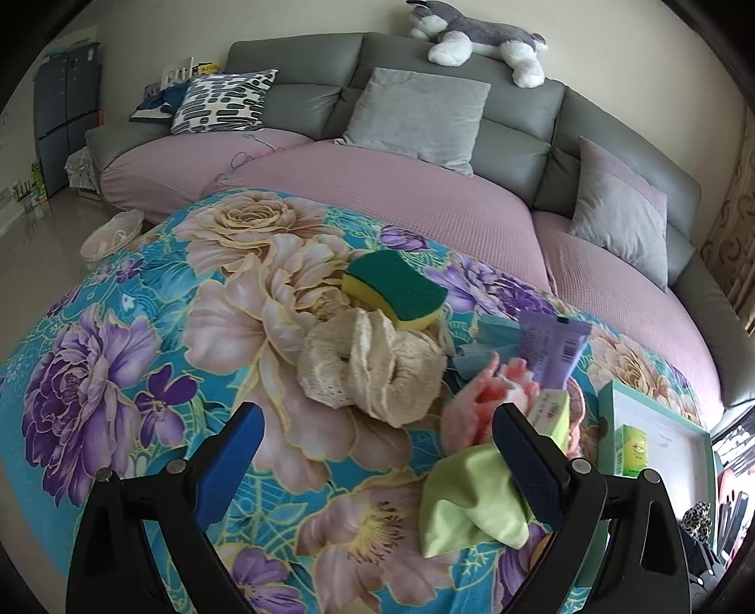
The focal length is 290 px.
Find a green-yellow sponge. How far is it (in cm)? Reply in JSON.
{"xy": [378, 278], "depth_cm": 28.2}
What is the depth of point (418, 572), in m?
0.140
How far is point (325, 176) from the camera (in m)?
0.527
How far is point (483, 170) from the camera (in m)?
0.767
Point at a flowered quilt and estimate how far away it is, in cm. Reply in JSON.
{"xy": [192, 322], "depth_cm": 23.8}
